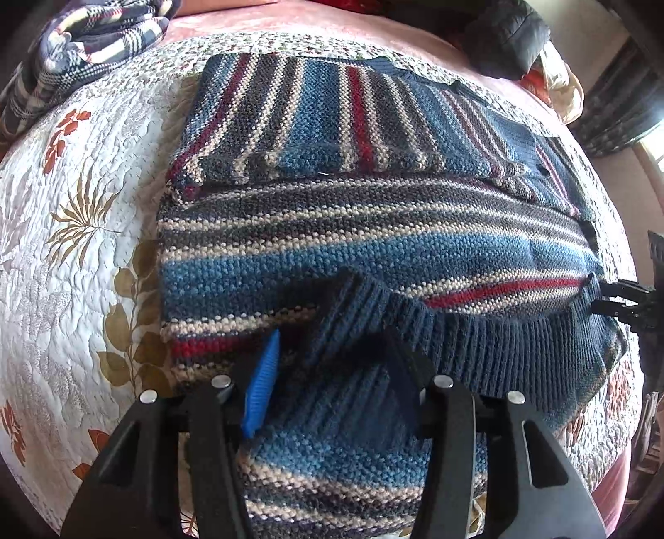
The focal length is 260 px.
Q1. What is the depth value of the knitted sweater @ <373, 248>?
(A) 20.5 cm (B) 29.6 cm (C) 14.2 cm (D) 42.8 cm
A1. (C) 14.2 cm

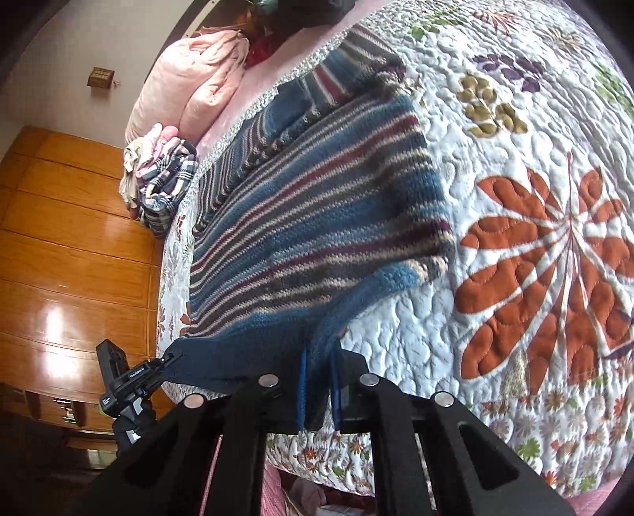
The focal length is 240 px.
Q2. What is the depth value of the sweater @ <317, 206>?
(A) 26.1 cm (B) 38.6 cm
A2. (A) 26.1 cm

